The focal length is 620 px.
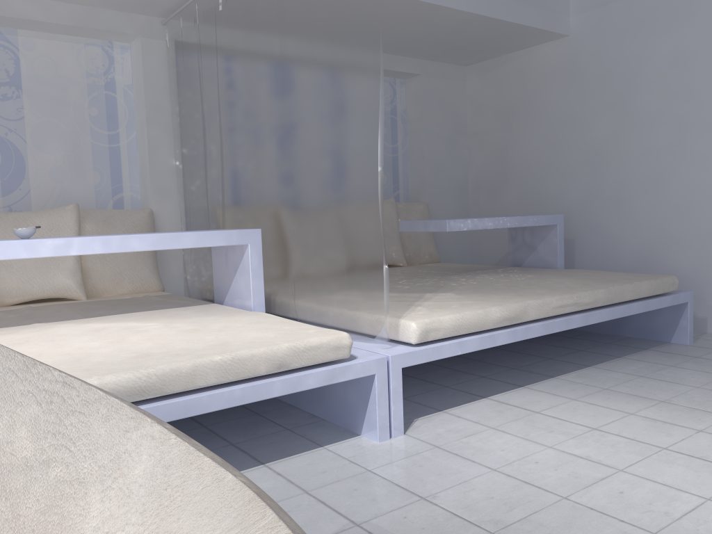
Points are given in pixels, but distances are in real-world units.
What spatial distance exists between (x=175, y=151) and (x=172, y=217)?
0.40 metres

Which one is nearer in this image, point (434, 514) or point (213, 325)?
point (434, 514)

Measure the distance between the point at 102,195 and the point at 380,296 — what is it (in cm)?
223

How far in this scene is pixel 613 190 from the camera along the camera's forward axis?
418 cm

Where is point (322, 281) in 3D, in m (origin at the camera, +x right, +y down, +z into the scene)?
(-0.13, 0.06, 2.44)

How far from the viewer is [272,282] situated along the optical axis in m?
2.86

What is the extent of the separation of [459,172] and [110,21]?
113 inches

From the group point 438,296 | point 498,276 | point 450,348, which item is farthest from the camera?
point 498,276

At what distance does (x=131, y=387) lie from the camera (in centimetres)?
164

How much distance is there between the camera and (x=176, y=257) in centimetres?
377

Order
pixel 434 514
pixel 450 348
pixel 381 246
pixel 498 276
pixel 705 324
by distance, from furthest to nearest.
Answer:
pixel 705 324
pixel 498 276
pixel 450 348
pixel 381 246
pixel 434 514

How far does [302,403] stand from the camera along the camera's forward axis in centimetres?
255

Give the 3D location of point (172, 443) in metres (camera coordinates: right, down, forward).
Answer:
(-0.24, 0.23, 0.80)

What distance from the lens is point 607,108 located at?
13.7 ft

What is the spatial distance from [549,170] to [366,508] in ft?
11.5

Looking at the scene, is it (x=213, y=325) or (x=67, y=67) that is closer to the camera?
(x=213, y=325)

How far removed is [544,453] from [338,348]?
75 centimetres

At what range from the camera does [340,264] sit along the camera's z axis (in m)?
2.36

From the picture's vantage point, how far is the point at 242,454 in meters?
2.09

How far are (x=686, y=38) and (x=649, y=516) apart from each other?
3204 mm

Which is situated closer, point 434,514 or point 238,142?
point 434,514

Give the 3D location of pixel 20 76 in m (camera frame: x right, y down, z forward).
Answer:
(-1.85, -1.05, 3.40)

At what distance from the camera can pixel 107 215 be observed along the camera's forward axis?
3.45m
